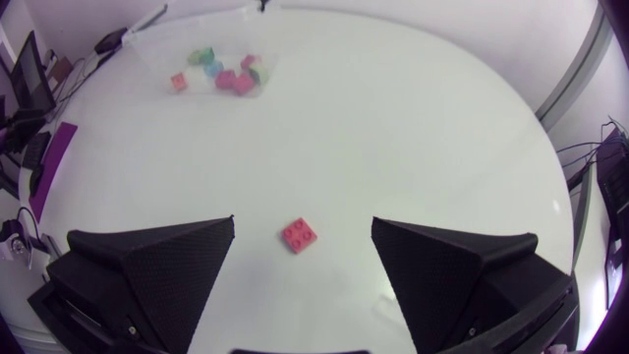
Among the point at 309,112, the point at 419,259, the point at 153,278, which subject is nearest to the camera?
the point at 153,278

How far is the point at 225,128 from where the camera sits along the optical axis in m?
0.357

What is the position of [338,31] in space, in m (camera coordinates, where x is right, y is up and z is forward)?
(0.084, 0.340, 0.493)

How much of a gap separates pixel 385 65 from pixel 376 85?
0.076 metres

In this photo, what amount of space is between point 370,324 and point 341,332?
3.6cm

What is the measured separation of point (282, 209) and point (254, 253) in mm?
68

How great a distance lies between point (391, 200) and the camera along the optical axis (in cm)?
28.7

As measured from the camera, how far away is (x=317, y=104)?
1.215 feet

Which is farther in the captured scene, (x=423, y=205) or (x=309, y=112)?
(x=309, y=112)

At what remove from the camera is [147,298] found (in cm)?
4.0

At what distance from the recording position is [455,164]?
0.306 metres

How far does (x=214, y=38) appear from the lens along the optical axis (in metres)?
0.261

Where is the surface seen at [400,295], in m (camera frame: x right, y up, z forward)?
(0.038, -0.052, 0.072)

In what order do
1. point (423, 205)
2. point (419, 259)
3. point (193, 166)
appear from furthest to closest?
point (193, 166)
point (423, 205)
point (419, 259)

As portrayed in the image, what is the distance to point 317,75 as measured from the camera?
40.8cm

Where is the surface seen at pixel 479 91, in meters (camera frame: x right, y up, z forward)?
(0.409, 0.174, 0.389)

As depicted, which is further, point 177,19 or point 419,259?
point 177,19

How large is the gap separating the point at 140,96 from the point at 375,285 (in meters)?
0.623

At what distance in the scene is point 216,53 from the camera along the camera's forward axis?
29.1 centimetres

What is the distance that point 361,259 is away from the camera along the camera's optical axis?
25.3 cm

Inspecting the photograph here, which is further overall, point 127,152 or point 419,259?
point 127,152

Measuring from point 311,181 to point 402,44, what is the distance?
0.433 meters

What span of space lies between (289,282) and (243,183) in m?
0.149
